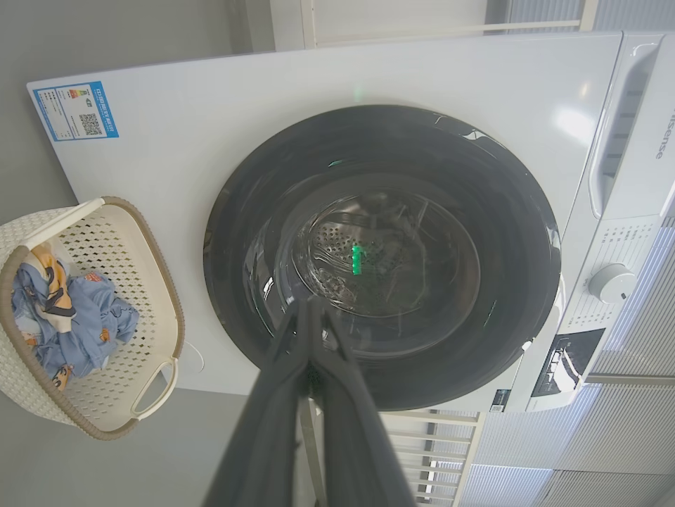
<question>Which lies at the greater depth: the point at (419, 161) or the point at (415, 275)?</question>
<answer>the point at (415, 275)</answer>
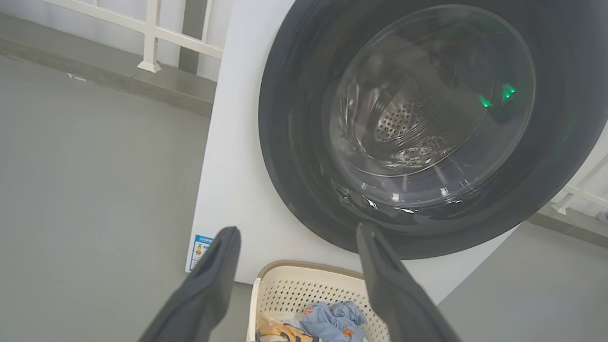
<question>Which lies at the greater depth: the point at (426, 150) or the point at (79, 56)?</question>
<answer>the point at (79, 56)</answer>
